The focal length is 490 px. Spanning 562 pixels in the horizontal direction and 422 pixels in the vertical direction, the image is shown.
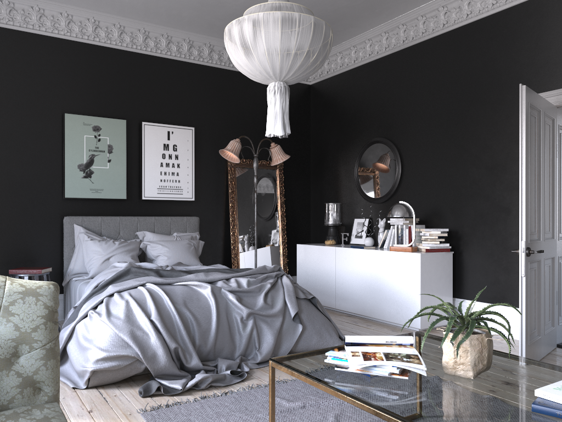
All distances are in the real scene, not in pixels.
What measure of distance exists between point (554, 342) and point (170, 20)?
19.4ft

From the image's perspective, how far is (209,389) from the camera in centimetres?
360

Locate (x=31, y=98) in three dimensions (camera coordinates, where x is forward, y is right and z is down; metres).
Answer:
(5.91, -3.03, -1.48)

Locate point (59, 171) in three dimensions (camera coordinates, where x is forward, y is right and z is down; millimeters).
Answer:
(6079, -2767, -612)

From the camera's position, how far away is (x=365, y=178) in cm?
703

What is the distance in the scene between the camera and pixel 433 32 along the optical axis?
6.01m

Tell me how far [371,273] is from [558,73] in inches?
115

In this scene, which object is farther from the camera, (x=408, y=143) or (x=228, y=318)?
(x=408, y=143)

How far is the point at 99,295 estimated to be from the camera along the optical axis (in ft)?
13.8

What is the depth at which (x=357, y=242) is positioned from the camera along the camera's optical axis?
23.2 ft

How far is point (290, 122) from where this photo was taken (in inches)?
314

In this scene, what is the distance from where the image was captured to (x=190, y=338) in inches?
157

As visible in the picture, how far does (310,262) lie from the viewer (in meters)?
7.11

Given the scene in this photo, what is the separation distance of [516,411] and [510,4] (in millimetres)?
4792

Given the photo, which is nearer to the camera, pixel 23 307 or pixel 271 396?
pixel 23 307

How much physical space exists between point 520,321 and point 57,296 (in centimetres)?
351

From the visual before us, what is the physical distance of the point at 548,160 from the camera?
4.61 metres

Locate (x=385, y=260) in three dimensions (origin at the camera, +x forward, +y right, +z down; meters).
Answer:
(5.84, 1.25, 0.48)

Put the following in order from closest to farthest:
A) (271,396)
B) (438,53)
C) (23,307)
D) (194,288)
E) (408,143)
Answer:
(23,307)
(271,396)
(194,288)
(438,53)
(408,143)

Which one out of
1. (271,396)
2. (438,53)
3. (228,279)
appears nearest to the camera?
(271,396)

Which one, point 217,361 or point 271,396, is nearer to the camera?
point 271,396

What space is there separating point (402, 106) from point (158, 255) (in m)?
3.71

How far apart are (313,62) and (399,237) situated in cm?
320
